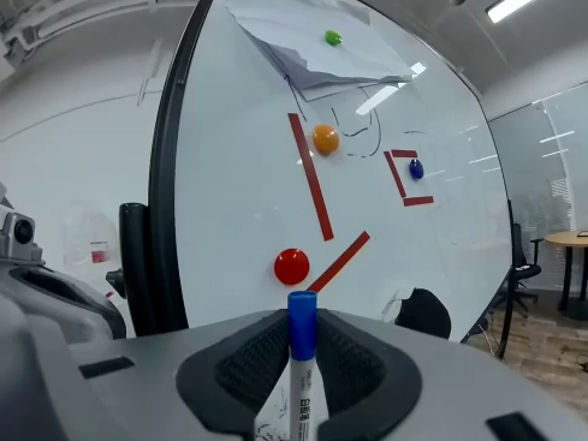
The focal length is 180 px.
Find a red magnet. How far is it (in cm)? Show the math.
Pixel: (290, 266)
Opposite edges: (278, 279), (305, 253)
Apparent span = √((305 - 278)² + (279 - 253)²) = 37 px
Real span ≈ 3.0 cm
Distance from the camera = focal length × real span / apparent span = 180 × 3.0 / 37 = 14.6 cm
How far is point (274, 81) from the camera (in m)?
0.17
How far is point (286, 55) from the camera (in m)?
0.15
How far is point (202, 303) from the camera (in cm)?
12.1
